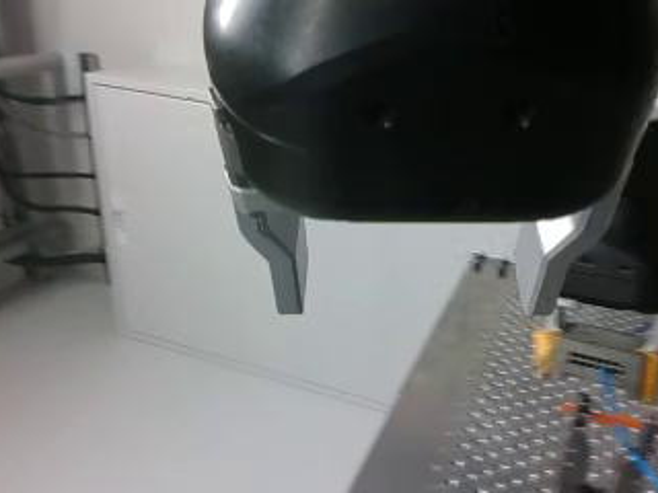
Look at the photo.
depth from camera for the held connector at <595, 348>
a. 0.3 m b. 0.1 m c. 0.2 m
a
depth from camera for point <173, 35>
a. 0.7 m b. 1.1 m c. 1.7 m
c
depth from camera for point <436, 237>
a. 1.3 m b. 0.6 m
a
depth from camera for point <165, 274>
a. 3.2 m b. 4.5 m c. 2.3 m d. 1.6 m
d
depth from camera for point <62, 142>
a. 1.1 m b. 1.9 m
b
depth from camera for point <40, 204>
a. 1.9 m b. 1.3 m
a
